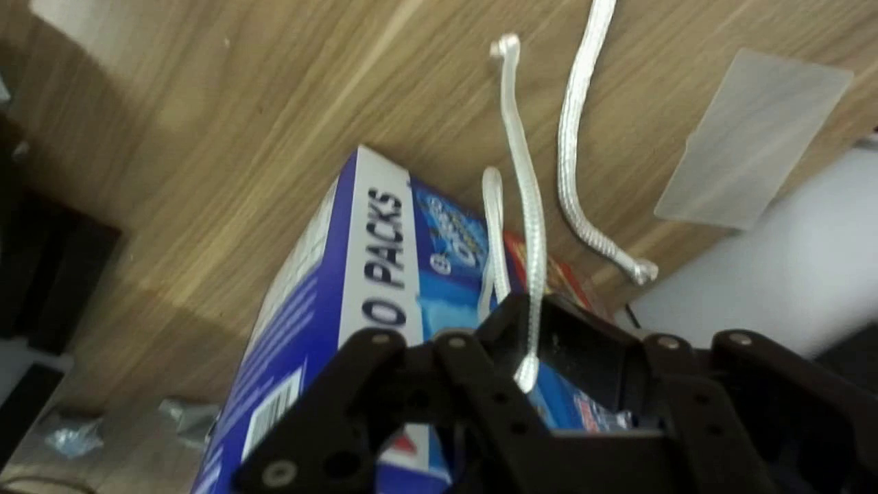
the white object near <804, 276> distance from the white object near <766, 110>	5.3 in
